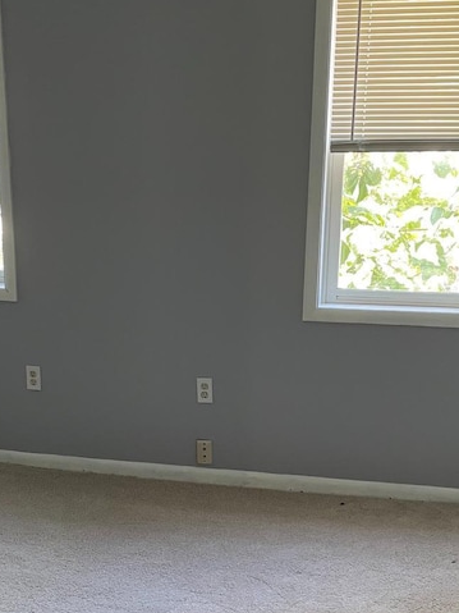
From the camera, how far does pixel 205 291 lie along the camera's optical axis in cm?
318

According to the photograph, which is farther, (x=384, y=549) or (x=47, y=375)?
(x=47, y=375)

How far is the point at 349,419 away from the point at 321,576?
2.56 feet

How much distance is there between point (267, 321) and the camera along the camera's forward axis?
3.14 meters

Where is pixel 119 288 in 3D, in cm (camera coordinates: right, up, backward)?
(-47, 7, -325)

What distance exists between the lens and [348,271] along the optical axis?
318 centimetres

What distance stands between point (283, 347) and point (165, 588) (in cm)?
113

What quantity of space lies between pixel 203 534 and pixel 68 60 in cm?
196

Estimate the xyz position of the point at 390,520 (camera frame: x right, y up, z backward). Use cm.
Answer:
(65, -86, -296)

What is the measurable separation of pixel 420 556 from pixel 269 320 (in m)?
1.10

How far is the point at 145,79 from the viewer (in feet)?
10.2

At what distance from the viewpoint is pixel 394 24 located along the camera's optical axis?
115 inches

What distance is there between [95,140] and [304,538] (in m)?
1.81

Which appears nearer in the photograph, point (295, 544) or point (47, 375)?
point (295, 544)

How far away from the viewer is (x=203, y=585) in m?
2.48

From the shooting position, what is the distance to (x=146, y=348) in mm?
3272

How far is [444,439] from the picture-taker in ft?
10.2

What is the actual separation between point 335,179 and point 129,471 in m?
1.56

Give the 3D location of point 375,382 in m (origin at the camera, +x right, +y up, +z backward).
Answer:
(0.60, -0.31, -3.11)

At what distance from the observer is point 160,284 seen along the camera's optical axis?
3.21 meters
